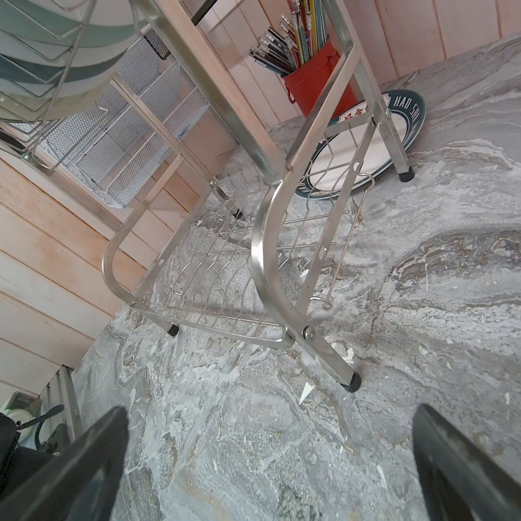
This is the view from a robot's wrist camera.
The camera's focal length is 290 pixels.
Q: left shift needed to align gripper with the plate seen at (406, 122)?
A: no
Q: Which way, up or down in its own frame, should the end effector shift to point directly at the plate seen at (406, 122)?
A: up
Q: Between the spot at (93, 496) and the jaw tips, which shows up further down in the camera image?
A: the spot at (93, 496)
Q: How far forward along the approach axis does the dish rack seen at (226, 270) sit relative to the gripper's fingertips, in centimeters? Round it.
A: approximately 35cm
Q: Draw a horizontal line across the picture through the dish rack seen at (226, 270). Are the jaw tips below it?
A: yes
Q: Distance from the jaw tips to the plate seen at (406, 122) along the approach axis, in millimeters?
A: approximately 352mm
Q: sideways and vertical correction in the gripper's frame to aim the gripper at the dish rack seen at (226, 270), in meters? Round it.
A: 0.06m left / 0.14m down
